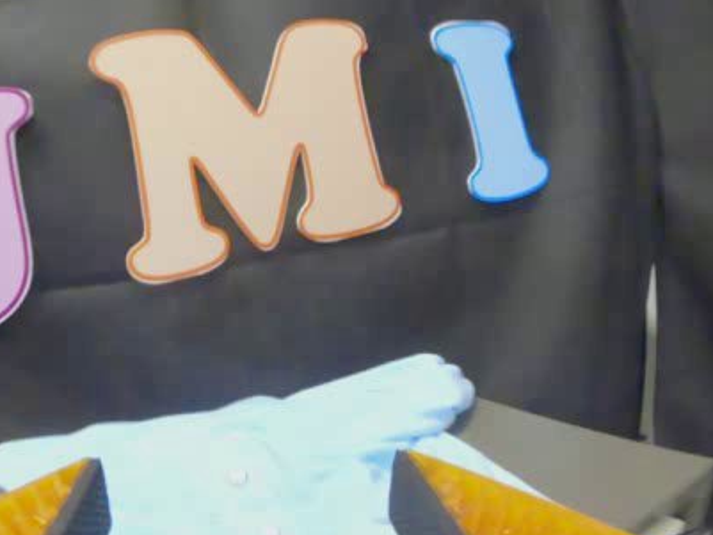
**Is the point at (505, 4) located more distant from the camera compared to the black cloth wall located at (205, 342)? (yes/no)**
Yes

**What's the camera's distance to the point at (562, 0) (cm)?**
86.6

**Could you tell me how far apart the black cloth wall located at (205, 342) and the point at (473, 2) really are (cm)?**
66.6

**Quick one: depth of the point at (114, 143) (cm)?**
57.1

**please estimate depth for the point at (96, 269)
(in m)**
0.573

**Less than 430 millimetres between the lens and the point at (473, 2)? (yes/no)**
No

